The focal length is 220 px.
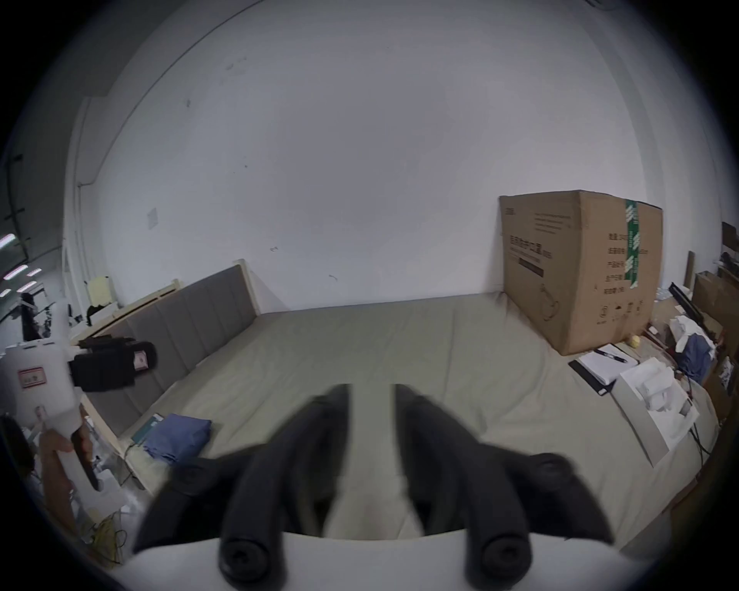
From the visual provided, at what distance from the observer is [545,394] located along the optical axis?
1.294ft

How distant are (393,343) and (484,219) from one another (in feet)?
2.437

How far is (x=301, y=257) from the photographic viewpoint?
46.47 inches

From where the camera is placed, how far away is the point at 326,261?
45.71 inches

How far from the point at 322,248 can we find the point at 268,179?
52.5 cm

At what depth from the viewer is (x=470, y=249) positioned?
1.004 m

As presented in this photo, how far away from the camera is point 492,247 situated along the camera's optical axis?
3.207ft

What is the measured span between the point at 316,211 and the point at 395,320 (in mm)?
687

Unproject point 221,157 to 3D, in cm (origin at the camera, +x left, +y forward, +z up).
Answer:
(96.2, 101.8, 90.2)

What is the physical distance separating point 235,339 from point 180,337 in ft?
1.008

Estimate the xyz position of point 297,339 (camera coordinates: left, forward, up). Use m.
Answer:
(0.318, 0.922, -0.192)

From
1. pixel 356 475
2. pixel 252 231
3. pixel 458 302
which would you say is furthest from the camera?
pixel 252 231

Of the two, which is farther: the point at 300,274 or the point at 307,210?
the point at 300,274

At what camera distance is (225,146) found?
3.247 ft

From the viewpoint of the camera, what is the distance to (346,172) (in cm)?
97.3

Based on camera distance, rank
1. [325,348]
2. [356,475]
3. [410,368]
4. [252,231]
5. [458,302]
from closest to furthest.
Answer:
1. [356,475]
2. [410,368]
3. [325,348]
4. [458,302]
5. [252,231]

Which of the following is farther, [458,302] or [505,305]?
[458,302]

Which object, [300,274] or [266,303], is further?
[266,303]

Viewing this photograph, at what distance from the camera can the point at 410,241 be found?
3.439 feet

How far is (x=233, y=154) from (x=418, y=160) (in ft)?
3.640

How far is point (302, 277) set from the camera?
1222 mm

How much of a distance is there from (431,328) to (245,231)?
1.189 meters

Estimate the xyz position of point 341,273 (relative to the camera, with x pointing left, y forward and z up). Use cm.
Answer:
(14.7, 117.1, 12.2)
